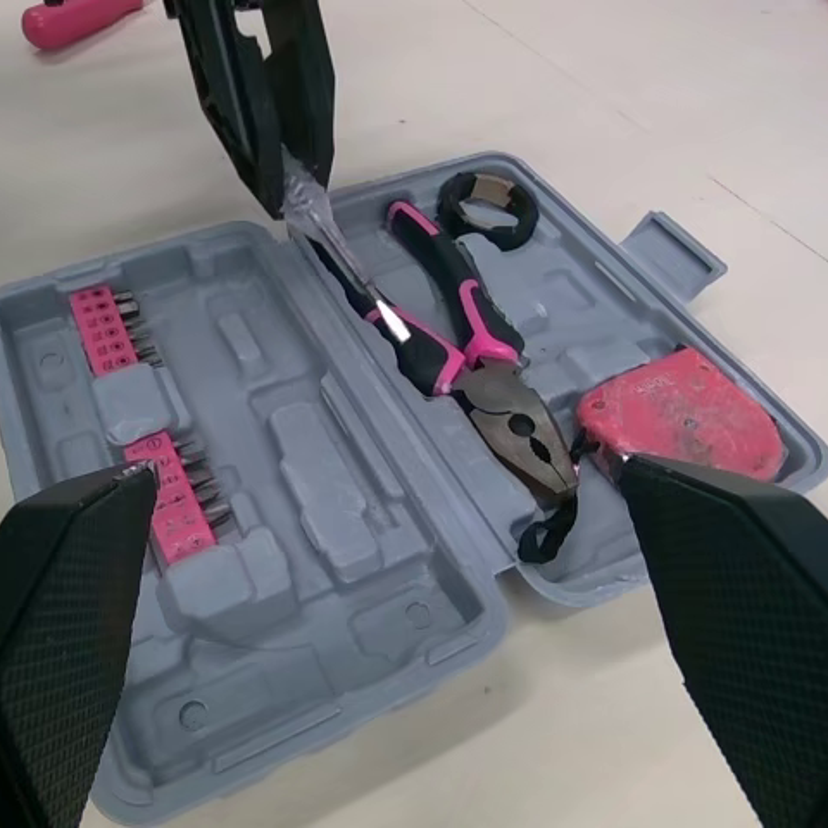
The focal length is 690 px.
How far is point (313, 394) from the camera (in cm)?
24.7
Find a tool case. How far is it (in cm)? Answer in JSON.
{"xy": [344, 594], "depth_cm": 20.3}
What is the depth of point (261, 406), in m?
0.244
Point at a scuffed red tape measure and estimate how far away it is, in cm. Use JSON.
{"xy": [677, 409], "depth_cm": 23.4}
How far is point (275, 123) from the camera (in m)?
0.214
